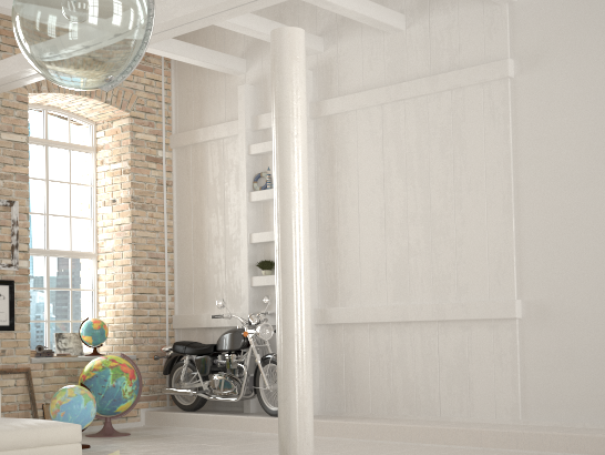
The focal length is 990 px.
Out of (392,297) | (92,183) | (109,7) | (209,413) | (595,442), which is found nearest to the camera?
(109,7)

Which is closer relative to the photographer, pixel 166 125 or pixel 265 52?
pixel 265 52

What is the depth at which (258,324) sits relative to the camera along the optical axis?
34.7 ft

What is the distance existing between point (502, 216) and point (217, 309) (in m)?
3.84

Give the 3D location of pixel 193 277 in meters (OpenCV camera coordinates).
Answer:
(-1.33, 0.62, 11.98)

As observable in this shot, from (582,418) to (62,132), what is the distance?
6.85 meters

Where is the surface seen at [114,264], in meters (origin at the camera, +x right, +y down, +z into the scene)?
(-2.27, 0.45, 11.85)

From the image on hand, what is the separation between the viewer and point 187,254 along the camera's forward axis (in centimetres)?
1207

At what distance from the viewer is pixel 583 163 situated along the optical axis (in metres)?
8.91

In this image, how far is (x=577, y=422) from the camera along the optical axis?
8728 millimetres

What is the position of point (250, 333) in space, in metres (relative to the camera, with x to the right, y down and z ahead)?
(-0.56, 1.14, 10.57)

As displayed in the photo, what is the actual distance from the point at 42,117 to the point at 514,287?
593 centimetres

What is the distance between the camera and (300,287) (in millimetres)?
6593

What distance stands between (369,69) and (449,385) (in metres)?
3.38

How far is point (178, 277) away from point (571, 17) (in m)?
5.56

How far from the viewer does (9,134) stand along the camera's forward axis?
10514 millimetres

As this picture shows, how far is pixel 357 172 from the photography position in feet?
34.4

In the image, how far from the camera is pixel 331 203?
35.0 feet

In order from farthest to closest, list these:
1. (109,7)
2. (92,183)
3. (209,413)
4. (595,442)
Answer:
(92,183)
(209,413)
(595,442)
(109,7)

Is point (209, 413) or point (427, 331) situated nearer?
point (427, 331)

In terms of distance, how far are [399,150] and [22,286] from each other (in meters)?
4.23

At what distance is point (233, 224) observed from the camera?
38.1 feet

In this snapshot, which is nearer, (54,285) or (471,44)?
(471,44)
